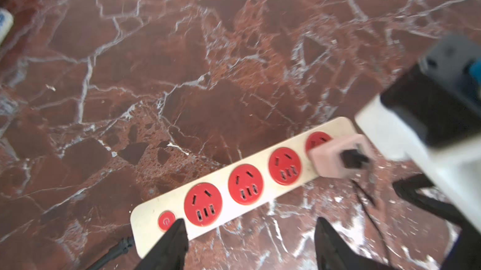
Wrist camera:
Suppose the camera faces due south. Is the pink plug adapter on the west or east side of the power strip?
West.
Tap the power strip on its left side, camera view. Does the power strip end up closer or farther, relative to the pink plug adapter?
Closer.
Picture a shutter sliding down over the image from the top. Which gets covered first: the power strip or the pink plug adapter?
The pink plug adapter.
